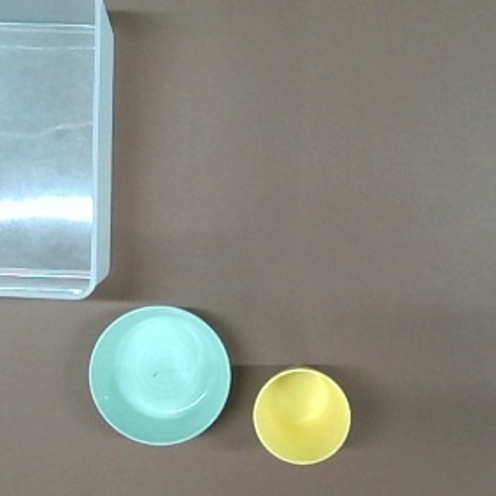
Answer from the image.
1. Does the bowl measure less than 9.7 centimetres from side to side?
No.
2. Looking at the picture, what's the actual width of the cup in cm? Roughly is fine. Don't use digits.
Eight centimetres.
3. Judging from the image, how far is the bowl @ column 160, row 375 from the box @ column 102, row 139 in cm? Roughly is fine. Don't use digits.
Twenty-one centimetres.
